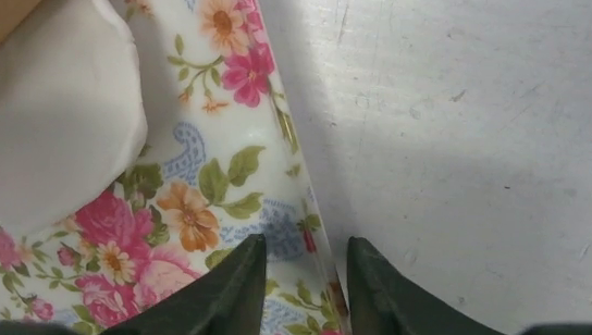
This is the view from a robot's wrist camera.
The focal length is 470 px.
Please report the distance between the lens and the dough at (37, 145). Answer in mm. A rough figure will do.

About 146 millimeters.

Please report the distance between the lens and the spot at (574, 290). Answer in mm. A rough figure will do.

About 131 millimeters.

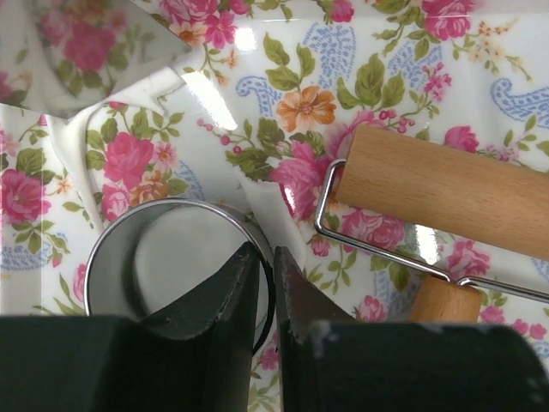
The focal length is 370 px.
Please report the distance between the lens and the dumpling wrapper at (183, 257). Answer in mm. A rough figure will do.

About 167 millimeters.

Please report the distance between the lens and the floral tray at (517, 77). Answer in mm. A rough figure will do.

About 152 millimeters.

